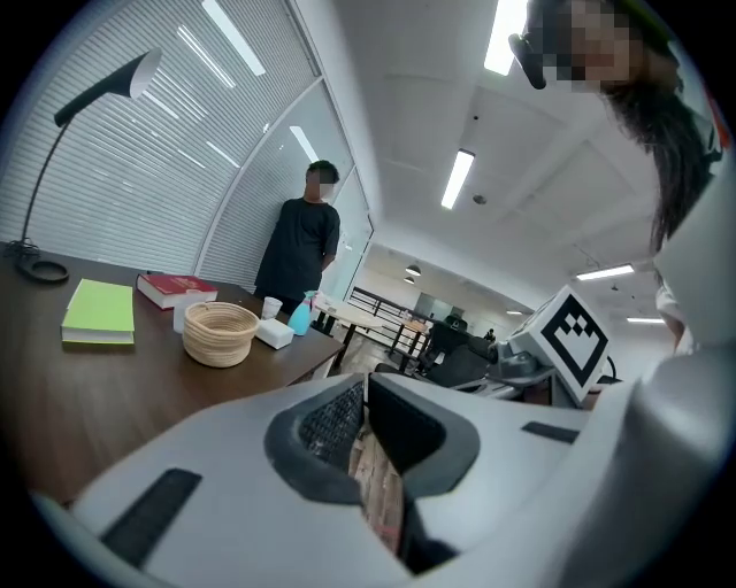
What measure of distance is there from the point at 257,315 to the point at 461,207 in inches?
151.25

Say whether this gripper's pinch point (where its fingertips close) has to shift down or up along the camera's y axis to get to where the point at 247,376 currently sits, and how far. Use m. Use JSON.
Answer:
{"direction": "down", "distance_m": 0.134}

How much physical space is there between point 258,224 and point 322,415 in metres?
1.33

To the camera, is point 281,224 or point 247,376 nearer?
point 247,376

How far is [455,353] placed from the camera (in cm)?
143.3

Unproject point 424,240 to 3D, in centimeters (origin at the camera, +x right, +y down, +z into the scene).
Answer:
(127.8, -112.4, 366.4)

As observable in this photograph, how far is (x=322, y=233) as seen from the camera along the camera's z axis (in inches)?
42.83

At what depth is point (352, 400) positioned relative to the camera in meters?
0.09

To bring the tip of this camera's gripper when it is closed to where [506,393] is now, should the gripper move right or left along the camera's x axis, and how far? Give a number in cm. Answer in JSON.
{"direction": "right", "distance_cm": 8.5}

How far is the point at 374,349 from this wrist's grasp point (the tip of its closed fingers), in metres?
3.35

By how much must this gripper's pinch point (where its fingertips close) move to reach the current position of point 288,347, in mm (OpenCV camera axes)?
(-271, 135, 423)

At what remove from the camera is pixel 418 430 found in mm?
63

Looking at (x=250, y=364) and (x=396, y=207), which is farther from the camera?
(x=396, y=207)

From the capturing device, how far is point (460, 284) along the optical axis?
14.092ft

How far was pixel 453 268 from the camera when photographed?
3.54 meters

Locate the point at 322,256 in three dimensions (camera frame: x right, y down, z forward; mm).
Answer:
(-306, -236, 1155)

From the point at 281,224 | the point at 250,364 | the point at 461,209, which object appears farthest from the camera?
the point at 461,209

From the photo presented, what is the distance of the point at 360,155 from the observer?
1.83 metres

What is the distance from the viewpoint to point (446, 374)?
1304mm

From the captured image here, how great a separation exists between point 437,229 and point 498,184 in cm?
160.9

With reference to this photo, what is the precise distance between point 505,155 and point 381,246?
2.91 m

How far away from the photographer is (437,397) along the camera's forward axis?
0.234 feet

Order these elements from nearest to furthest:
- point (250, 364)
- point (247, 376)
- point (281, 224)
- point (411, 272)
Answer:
point (247, 376), point (250, 364), point (281, 224), point (411, 272)

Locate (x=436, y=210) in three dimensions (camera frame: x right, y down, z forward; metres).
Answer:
(1.494, -1.743, 3.412)

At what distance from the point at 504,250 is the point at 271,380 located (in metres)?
4.62

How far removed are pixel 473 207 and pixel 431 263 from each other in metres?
1.45

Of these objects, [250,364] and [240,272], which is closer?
[250,364]
